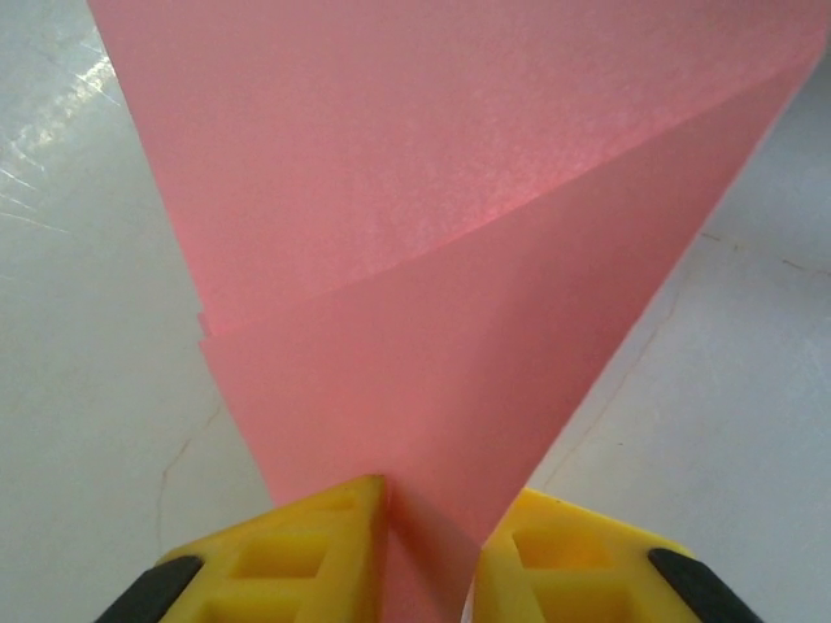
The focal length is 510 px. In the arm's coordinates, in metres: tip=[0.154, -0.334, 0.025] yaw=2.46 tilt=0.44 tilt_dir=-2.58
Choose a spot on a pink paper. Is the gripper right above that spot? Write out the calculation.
Pink paper: pixel (327, 139)
Going straight down, the gripper lands at: (424, 500)
Error right in the picture ~ -0.017 m
Error up in the picture ~ 0.066 m
Picture right, in the arm's axes = (cos(yaw), sin(yaw)) = (cos(2.46), sin(2.46)) = (-0.777, 0.630)
Picture up, in the arm's axes = (-sin(yaw), cos(yaw)) = (-0.630, -0.777)
Move = error right * picture right + error up * picture up = -0.017 * (-0.777, 0.630) + 0.066 * (-0.630, -0.777) = (-0.028, -0.062) m
Target = tip + move = (0.154, -0.334) + (-0.028, -0.062) = (0.126, -0.396) m
Distance to move = sqrt((-0.028)**2 + (-0.062)**2) = 0.068 m
Lined up (within 0.02 m)? 0.068 >= 0.02, so no
